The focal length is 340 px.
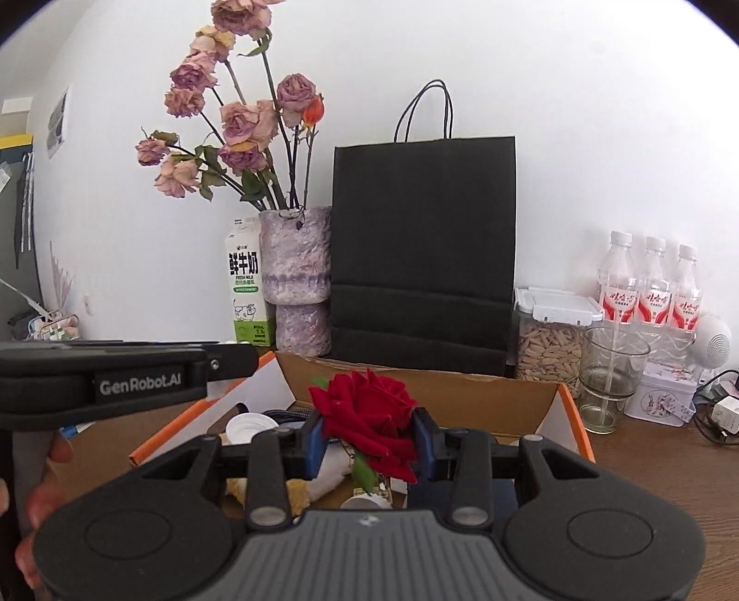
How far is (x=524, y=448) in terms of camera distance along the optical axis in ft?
0.267

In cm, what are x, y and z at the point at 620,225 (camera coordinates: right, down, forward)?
(36.6, -15.9, 38.9)

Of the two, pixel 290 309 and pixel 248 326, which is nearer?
pixel 290 309

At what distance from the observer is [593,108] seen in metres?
0.344

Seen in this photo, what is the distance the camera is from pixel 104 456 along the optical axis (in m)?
0.293

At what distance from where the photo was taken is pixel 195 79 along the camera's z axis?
0.312 metres

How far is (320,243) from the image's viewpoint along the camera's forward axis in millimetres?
496

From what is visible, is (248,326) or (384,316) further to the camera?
(248,326)

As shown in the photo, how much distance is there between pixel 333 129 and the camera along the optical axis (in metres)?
0.514

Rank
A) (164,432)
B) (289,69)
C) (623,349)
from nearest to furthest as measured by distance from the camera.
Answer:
(164,432) < (623,349) < (289,69)

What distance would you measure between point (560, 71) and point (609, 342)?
1.320 feet

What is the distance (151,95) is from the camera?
0.653 meters

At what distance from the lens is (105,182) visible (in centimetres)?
84.9

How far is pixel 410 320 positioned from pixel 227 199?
49.1cm

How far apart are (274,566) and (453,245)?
0.402 metres

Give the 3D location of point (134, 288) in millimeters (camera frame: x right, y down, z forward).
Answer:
(-765, -148, 916)

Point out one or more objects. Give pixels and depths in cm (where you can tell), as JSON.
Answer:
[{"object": "empty glass", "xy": [610, 375]}, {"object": "rolled white cloth", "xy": [330, 476], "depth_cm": 25.8}, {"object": "open cardboard box", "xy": [462, 393], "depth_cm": 34.1}, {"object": "red rose", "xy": [367, 414], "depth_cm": 13.4}, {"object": "green leaf", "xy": [363, 472]}, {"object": "seed-filled jar", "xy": [550, 352], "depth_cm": 38.9}]

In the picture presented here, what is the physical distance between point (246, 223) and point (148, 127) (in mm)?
584
